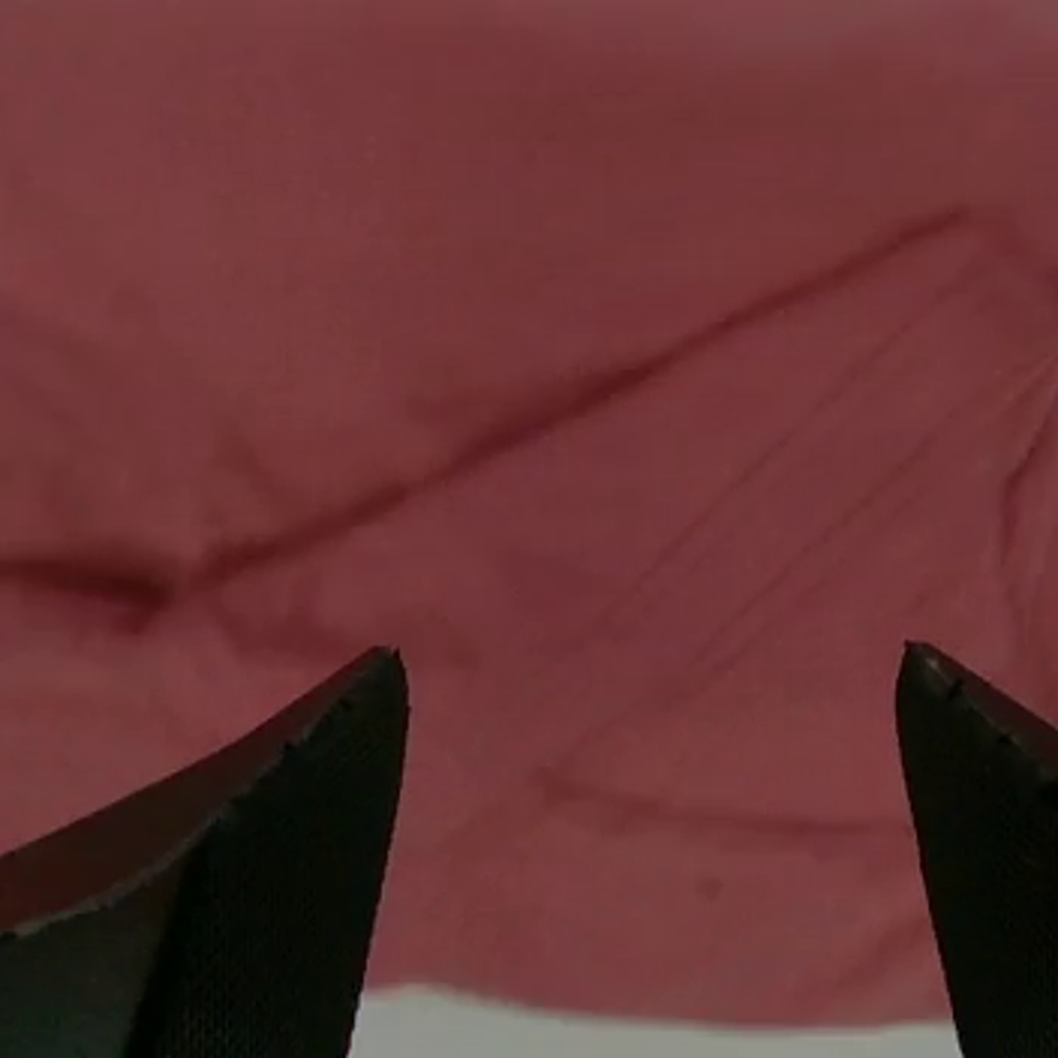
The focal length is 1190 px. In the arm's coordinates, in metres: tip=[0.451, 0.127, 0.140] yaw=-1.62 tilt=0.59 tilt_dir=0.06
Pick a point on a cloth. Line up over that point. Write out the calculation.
Cloth: pixel (629, 350)
Going straight down, the gripper lands at: (699, 424)
Error right in the image ≈ -0.015 m
Error up in the image ≈ 0.016 m
Image right, in the arm's axes = (cos(yaw), sin(yaw)) = (cos(-1.62), sin(-1.62)) = (-0.049, -0.999)
Image up, in the arm's axes = (-sin(yaw), cos(yaw)) = (0.999, -0.049)
Move = error right * image right + error up * image up = -0.015 * (-0.049, -0.999) + 0.016 * (0.999, -0.049) = (0.017, 0.014) m
Goal = tip + move = (0.451, 0.127) + (0.017, 0.014) = (0.468, 0.141) m
Distance to move = sqrt(0.017^2 + 0.014^2) = 0.022 m
Lined up before the move (within 0.02 m)? 0.022 >= 0.02, so no
